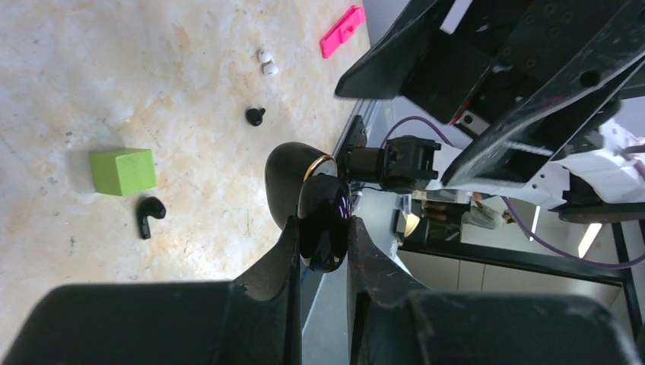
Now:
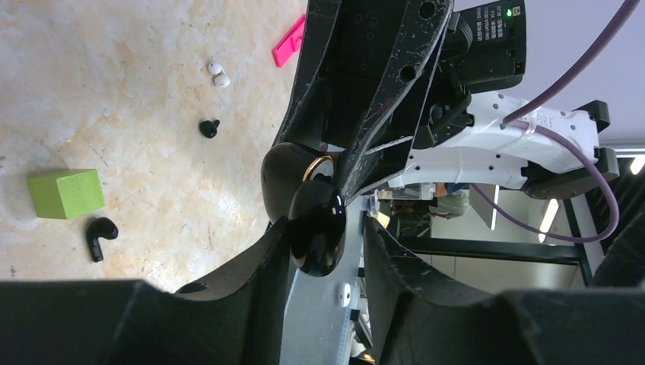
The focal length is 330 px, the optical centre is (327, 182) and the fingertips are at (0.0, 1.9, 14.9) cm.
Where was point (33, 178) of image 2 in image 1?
[95, 154]
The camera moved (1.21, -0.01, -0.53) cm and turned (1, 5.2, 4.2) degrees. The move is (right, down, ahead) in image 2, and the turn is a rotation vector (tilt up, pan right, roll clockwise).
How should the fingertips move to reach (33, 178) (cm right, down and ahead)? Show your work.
Match in image 1: (95, 154)
Lens distortion: small
Corrected for the turn = (95, 154) rotated by (-1, -5.2, -4.2) degrees = (46, 177)
Disparity in x = 46 - 33 = 13 px
Pixels from centre = 46 - 327 = -281 px
Depth = (focal length * move right - pixels from centre * move ahead) / disparity = (330 * 1.21 - (-281) * (-0.53)) / 13 = (399.3 - 148.93) / 13 = 250.37 / 13 = 19.3 cm
Right of the camera: about -17.5 cm
Down from the camera: about -0.3 cm
From the fingertips = (right, down, depth) - fingertips = (-17.5, -0.3, 19.3) - (0.0, 1.9, 14.9) = (-17.5, -2.2, 4.4) cm
Would the fingertips close on that exact spot? no
